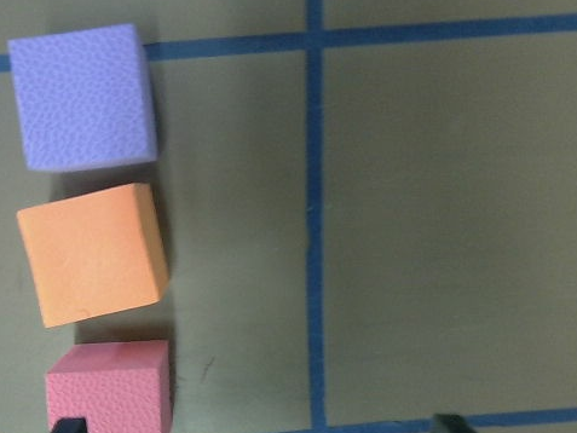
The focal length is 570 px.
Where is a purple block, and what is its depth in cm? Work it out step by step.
Location: (82, 92)
Edge pixels: (74, 32), (93, 169)
Size in pixels = sqrt((93 - 74)^2 + (169 - 32)^2) = 138 px
Actual size ≈ 6.1 cm
Depth = focal length * actual size / size in pixels = 570 * 6.1 / 138 = 25.2 cm
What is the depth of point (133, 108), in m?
0.263
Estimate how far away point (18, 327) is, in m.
0.346
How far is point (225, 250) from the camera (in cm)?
34.1
